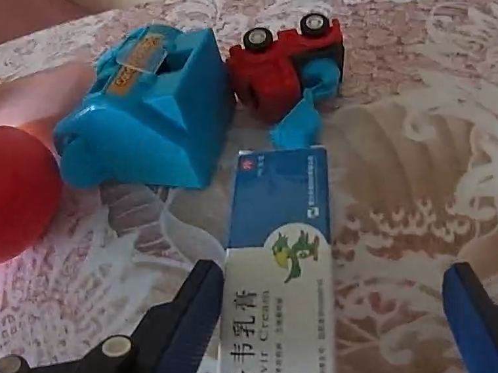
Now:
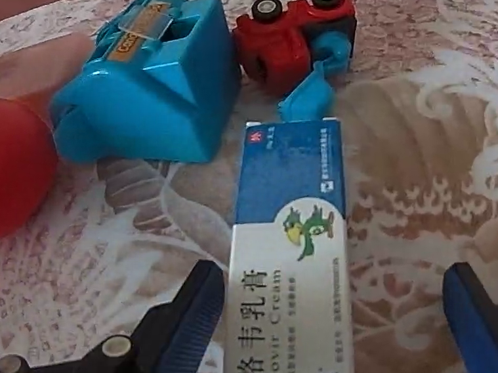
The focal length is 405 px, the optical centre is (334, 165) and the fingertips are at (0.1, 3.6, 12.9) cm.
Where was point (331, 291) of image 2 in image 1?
[315, 310]
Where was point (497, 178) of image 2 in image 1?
[480, 198]
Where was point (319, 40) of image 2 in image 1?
[308, 68]
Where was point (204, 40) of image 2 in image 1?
[197, 71]
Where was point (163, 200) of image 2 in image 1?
[163, 224]
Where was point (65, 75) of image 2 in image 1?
[67, 104]
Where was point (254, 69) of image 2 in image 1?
[246, 96]
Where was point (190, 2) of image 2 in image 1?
[184, 35]
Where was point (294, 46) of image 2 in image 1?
[284, 75]
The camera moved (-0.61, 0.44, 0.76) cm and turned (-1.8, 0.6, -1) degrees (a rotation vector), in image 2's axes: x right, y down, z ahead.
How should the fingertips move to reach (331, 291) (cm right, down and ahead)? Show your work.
Same point in image 1: (315, 310)
Lens distortion: small
Corrected for the turn = (315, 310) rotated by (1.8, -0.6, 1) degrees = (309, 295)
Disparity in x = 309 - 331 = -22 px
Pixels from centre = 309 - 334 = -25 px
Depth = (focal length * move right - pixels from centre * move ahead) / disparity = (405 * (-0.61) - (-25) * 0.76) / (-22) = (-247.05 - (-19)) / (-22) = -228.05 / (-22) = 10.4 cm
Right of the camera ≈ -0.1 cm
Down from the camera ≈ 3.4 cm
From the fingertips = (right, down, depth) - fingertips = (-0.1, 3.4, 10.4) - (0.1, 3.6, 12.9) = (-0.2, -0.2, -2.5) cm
If I closed now, would that point be between the fingertips? yes
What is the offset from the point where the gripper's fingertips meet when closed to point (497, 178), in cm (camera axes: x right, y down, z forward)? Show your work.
Same point in image 1: (480, 198)
Lens distortion: small
Corrected for the turn = (480, 198) rotated by (1.8, -0.6, 1) degrees = (474, 188)
Disparity in x = 474 - 497 = -23 px
Pixels from centre = 474 - 334 = 140 px
Depth = (focal length * move right - pixels from centre * move ahead) / disparity = (405 * (-0.61) - 140 * 0.76) / (-23) = (-247.05 - 106.4) / (-23) = -353.45 / (-23) = 15.4 cm
Right of the camera ≈ 6.5 cm
Down from the camera ≈ 0.5 cm
From the fingertips = (right, down, depth) - fingertips = (6.5, 0.5, 15.4) - (0.1, 3.6, 12.9) = (6.4, -3.1, 2.5) cm
If I closed now, would that point be between the fingertips? no
